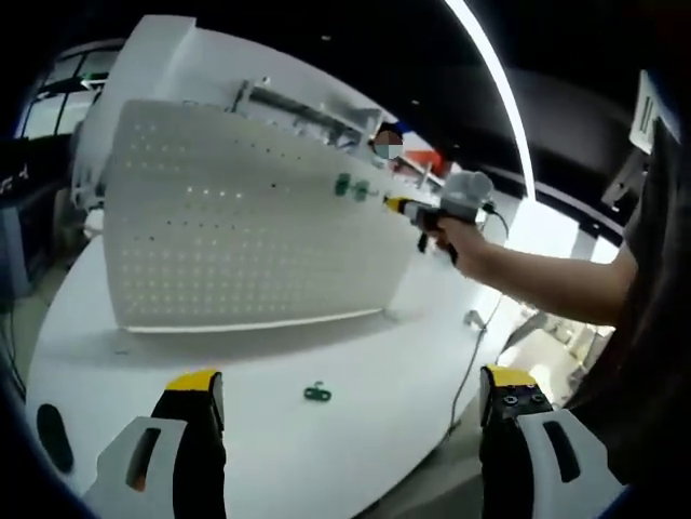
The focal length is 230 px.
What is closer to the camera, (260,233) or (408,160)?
(260,233)

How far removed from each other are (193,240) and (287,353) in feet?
0.854

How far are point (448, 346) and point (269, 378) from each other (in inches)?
20.20

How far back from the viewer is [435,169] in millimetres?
4272

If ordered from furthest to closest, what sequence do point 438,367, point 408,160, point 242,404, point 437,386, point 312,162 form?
point 408,160, point 438,367, point 437,386, point 312,162, point 242,404

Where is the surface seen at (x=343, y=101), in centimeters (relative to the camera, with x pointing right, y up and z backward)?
(-7.2, 229.5, -264.3)

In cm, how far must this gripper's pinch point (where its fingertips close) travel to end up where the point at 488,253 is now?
23.6

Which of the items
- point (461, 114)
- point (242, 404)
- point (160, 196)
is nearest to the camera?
point (160, 196)

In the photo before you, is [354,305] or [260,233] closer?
[260,233]

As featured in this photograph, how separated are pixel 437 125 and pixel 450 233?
3.880 m

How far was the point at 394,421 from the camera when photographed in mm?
319

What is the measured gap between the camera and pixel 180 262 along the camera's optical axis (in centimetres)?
28.5

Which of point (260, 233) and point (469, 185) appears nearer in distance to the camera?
point (469, 185)

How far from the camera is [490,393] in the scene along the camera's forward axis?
0.075 m

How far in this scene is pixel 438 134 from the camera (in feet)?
11.270

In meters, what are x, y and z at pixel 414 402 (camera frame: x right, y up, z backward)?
(0.124, -0.264, -0.369)

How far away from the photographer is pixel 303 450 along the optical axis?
227 mm

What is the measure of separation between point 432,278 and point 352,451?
3.740 ft

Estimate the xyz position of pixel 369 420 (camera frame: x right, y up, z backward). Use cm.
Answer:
(3.4, -25.2, -31.0)

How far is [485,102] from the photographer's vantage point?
2023 millimetres

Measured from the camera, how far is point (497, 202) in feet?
14.890

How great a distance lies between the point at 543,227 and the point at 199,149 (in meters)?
5.862

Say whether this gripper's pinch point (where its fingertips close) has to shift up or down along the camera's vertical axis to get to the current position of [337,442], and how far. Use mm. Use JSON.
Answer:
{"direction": "down", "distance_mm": 203}

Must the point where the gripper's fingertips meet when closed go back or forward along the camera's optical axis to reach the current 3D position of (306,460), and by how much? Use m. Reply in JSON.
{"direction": "forward", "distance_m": 0.089}

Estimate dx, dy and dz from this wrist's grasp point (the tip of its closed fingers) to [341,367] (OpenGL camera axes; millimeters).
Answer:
(-12, -149, -291)

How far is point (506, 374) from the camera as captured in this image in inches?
3.35

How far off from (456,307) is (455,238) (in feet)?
2.495
